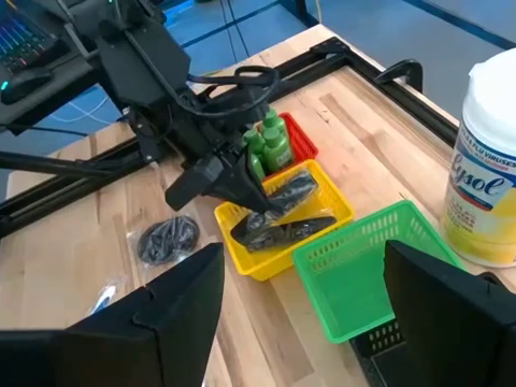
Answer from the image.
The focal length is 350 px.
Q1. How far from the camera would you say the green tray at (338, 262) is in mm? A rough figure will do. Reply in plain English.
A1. The distance from the camera to the green tray at (338, 262) is 434 millimeters.

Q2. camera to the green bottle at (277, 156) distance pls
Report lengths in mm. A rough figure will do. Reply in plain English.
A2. The depth of the green bottle at (277, 156) is 484 millimeters.

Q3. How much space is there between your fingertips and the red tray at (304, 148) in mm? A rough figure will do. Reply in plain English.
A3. The red tray at (304, 148) lies roughly 414 millimeters from the fingertips.

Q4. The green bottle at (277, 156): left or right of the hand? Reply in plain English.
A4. To line up with the green bottle at (277, 156), the gripper must shift left.

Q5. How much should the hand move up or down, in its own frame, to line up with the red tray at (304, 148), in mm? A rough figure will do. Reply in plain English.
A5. In the end effector's frame, the vertical correction needed to align with the red tray at (304, 148) is 61 millimeters down.

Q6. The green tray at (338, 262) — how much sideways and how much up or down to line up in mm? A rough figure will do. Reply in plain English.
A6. Aiming the tool tip at the green tray at (338, 262) without moving forward requires 64 millimeters right and 176 millimeters down.

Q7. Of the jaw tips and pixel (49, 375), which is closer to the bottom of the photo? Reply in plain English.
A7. Pixel (49, 375) is closer to the bottom edge than the jaw tips.

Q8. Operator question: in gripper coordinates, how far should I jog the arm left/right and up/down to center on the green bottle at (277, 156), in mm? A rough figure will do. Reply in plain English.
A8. The in-plane displacement from the gripper axis to the green bottle at (277, 156) amounts to 11 millimeters left and 64 millimeters down.

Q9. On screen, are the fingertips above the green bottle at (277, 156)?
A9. No.

